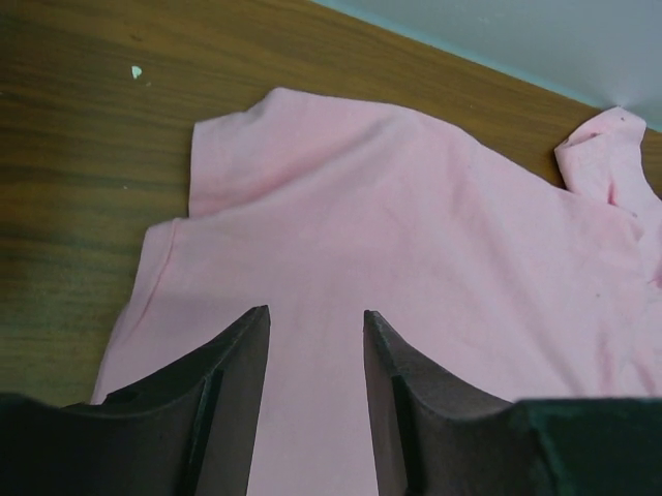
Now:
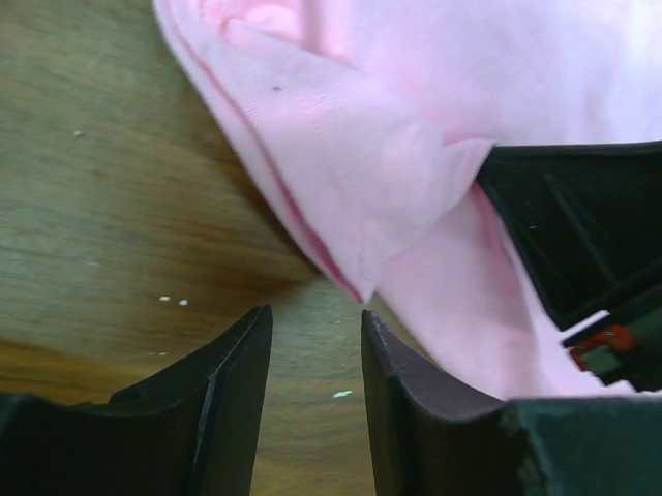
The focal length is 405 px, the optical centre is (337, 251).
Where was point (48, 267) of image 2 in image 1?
out of view
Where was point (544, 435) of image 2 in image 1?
on the gripper
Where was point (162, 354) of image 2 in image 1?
out of view
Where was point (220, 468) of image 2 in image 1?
on the gripper
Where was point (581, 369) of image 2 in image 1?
out of view
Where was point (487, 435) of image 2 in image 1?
on the gripper
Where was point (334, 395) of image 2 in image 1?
out of view
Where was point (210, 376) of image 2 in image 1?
on the gripper
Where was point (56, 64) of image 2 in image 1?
out of view
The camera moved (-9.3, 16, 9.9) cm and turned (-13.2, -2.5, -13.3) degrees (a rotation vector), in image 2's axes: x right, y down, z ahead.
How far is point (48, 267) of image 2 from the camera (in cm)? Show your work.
Match in image 1: out of view, so can't triangulate
Depth: about 13.7 cm
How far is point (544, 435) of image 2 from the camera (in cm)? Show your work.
Match in image 1: it moves with the camera, so can't triangulate
Depth: about 3.2 cm
